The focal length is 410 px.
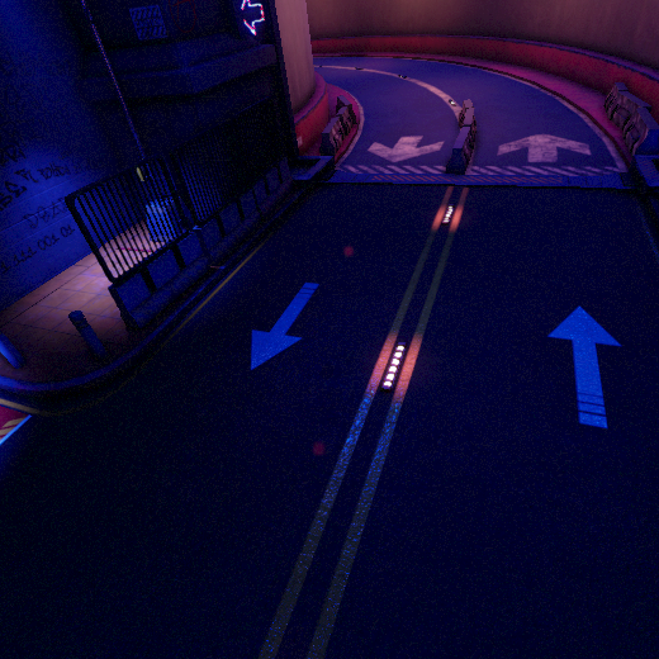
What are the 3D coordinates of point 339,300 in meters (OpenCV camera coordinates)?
(0.22, -0.62, 8.92)

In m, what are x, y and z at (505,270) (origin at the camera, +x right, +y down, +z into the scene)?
(3.94, -1.31, 9.05)

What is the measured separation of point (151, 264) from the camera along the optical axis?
8.74 m

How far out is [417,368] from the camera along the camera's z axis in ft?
23.2

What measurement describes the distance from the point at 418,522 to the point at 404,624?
3.62 ft

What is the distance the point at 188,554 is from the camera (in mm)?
5089

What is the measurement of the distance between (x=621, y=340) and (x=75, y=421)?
9.62m

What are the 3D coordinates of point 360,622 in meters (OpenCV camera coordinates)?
(0.34, 3.15, 4.29)

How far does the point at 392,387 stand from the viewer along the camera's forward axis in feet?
22.3

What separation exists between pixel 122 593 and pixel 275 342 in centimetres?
457

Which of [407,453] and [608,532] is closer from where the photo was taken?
[608,532]

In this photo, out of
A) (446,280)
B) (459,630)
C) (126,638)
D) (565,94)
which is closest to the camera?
(459,630)

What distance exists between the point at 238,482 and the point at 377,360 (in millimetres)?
3117

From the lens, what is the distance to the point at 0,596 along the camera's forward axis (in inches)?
196

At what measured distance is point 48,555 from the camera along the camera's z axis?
5305 millimetres

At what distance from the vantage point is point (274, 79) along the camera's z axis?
14083mm

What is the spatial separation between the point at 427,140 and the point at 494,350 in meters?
13.0

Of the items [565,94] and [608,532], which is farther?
[565,94]

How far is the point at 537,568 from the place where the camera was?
4473 mm

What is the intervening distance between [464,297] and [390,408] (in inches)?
132

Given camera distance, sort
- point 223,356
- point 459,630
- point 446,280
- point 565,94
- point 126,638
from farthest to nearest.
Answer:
point 565,94 → point 446,280 → point 223,356 → point 126,638 → point 459,630

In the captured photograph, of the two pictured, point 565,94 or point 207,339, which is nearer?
point 207,339

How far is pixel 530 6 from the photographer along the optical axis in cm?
2543
